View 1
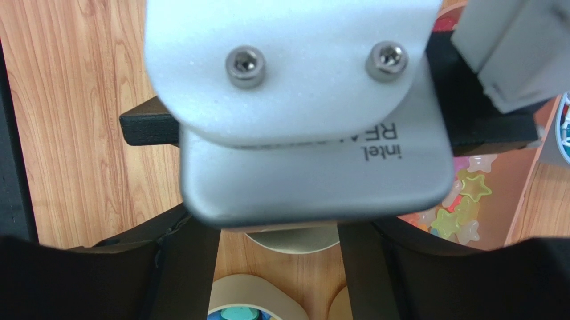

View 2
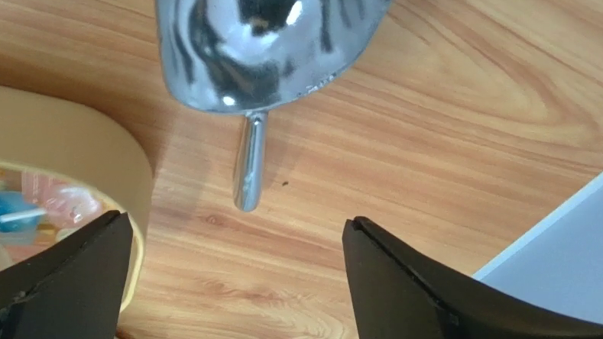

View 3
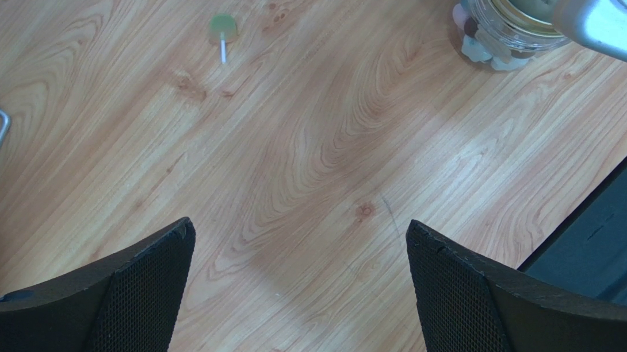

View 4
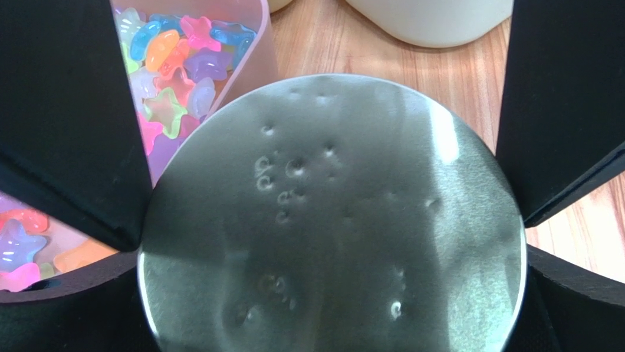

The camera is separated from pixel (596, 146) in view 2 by 0.221 m.
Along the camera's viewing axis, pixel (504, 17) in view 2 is 0.175 m out.
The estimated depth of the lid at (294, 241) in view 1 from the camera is 0.159 m.
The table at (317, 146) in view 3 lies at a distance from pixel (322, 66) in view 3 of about 0.064 m.
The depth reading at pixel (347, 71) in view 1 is 0.040 m.
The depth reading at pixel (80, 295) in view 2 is 0.101 m.
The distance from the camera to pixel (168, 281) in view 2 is 0.268 m.
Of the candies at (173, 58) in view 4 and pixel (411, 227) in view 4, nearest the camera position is pixel (411, 227) in view 4.
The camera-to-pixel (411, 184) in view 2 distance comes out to 0.228 m.
